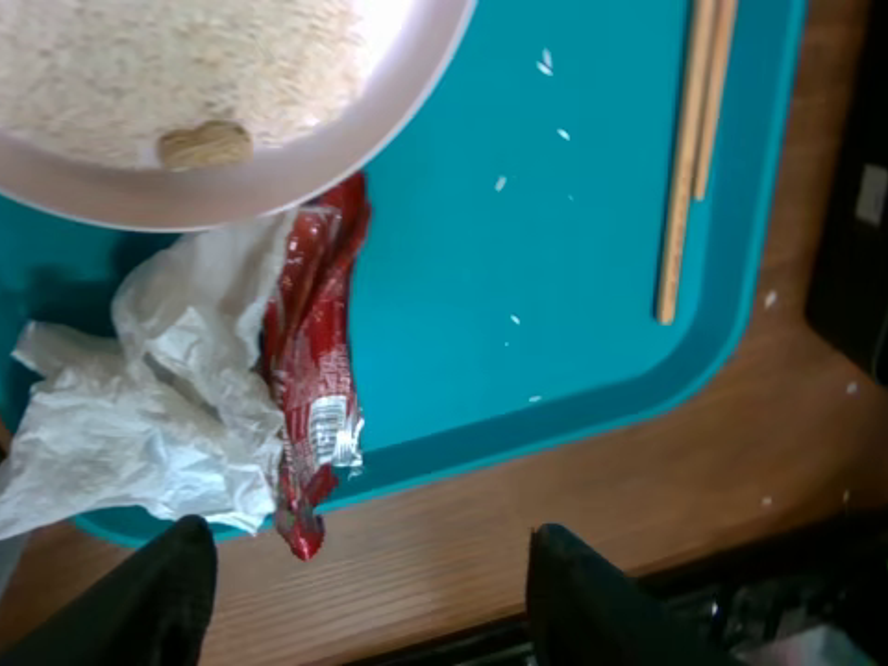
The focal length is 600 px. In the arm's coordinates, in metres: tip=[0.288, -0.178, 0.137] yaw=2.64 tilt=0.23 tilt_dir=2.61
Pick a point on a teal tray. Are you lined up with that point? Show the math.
Teal tray: pixel (517, 357)
Going straight down, the gripper lands at: (288, 273)
Error right in the image ≈ 0.101 m
Error up in the image ≈ -0.055 m
Image right, in the arm's axes = (cos(yaw), sin(yaw)) = (cos(2.64), sin(2.64)) = (-0.877, 0.481)
Image up, in the arm's axes = (-sin(yaw), cos(yaw)) = (-0.481, -0.877)
Move = error right * image right + error up * image up = 0.101 * (-0.877, 0.481) + (-0.055) * (-0.481, -0.877) = (-0.062, 0.097) m
New position = tip + move = (0.288, -0.178) + (-0.062, 0.097) = (0.226, -0.081) m
Length of the move = sqrt((-0.062)^2 + 0.097^2) = 0.115 m
Lined up (within 0.02 m)? 0.115 >= 0.02, so no
